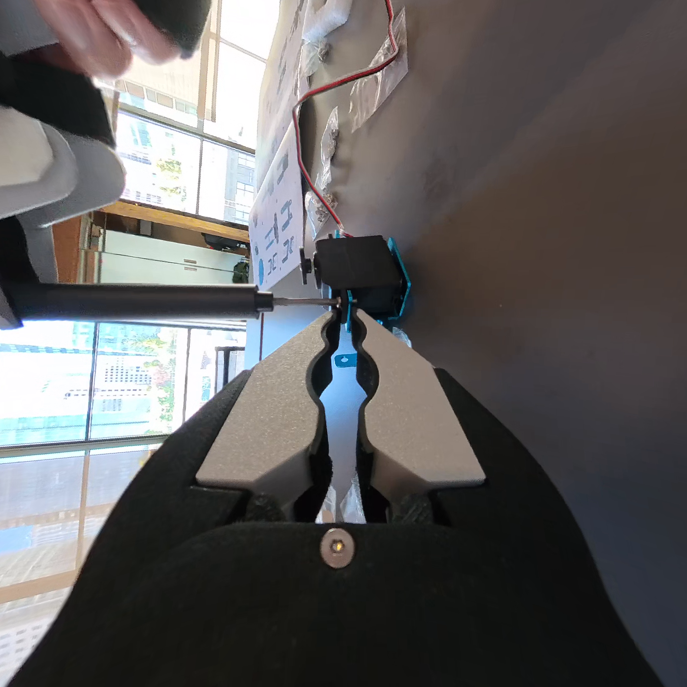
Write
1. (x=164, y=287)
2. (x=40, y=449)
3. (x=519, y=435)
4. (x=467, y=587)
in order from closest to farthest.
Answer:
(x=467, y=587) < (x=519, y=435) < (x=164, y=287) < (x=40, y=449)

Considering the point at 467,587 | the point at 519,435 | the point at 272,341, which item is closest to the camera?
the point at 467,587

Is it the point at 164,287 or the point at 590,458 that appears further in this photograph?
the point at 164,287

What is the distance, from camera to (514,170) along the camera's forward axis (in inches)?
4.51

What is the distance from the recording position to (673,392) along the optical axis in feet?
0.243

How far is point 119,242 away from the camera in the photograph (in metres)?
3.258

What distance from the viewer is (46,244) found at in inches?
5.52

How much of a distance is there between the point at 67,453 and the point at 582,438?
12.674 ft

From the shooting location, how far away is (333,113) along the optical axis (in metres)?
0.258

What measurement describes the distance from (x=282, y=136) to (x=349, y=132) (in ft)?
0.776

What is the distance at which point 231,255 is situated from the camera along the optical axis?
3.800 m

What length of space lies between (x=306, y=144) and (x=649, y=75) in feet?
1.083

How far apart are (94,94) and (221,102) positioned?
4.467 metres

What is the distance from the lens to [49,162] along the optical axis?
3.84 inches

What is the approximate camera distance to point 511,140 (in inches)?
4.57

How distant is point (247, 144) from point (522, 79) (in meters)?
4.368

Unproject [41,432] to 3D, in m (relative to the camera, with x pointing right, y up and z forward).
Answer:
(-2.691, -0.789, 2.705)

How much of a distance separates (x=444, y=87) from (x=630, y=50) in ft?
0.285

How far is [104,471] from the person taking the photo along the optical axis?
289.2 centimetres

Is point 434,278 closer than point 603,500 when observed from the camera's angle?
No

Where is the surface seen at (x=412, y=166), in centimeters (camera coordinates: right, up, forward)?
(4.0, 10.3, 17.0)

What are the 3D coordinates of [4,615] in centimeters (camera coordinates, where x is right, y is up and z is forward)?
(-283.3, -226.9, 256.3)

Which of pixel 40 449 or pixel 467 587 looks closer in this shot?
pixel 467 587
